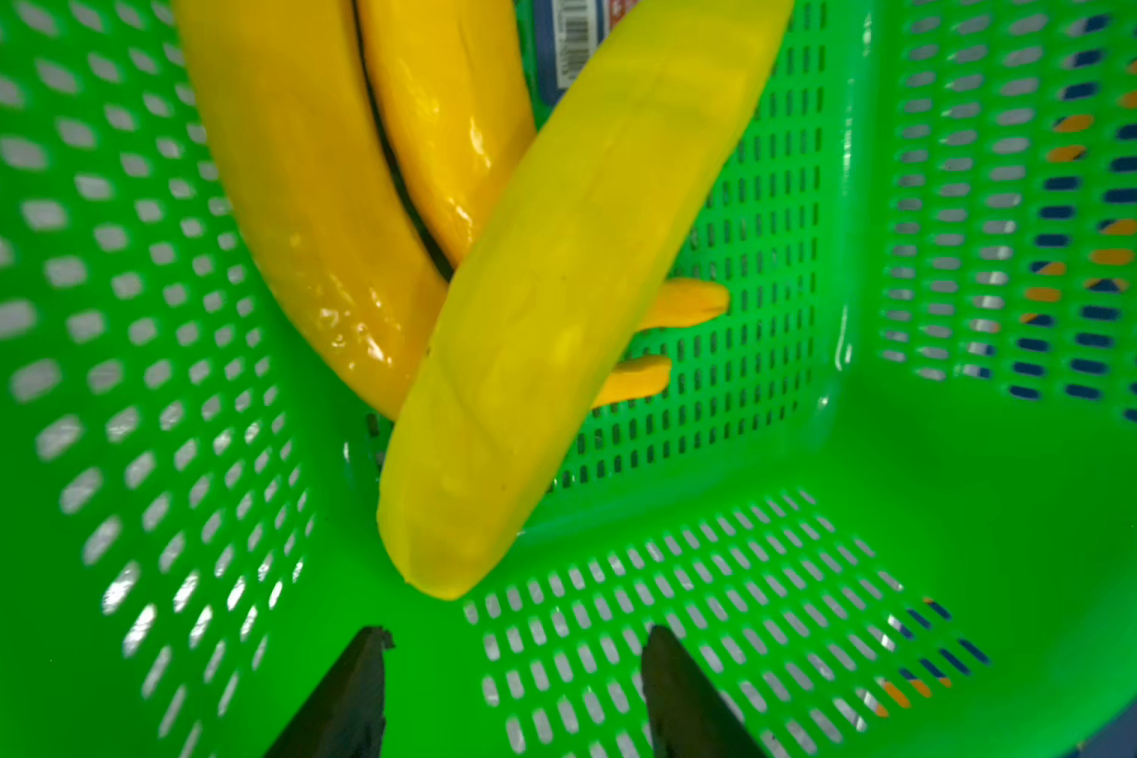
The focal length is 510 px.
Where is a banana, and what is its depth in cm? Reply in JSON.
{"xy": [614, 179], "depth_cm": 9.5}
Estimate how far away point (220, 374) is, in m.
0.110
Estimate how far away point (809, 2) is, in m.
0.165
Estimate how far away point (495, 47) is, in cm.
11.3
